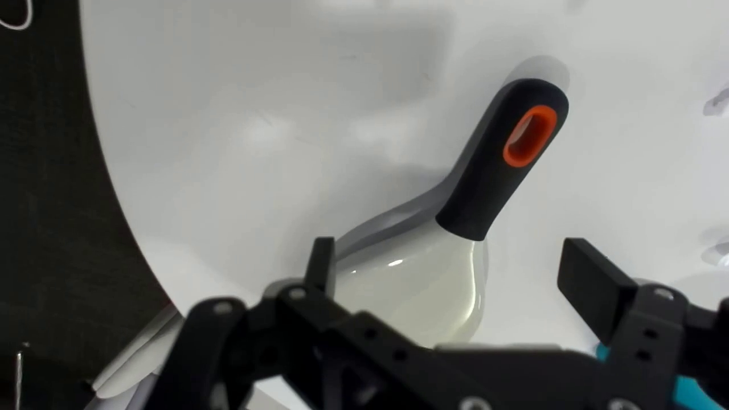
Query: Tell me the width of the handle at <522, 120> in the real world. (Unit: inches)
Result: 1.3 in
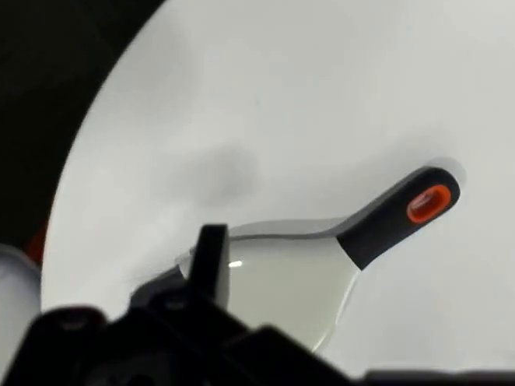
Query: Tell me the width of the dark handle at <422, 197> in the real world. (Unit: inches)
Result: 1.4 in
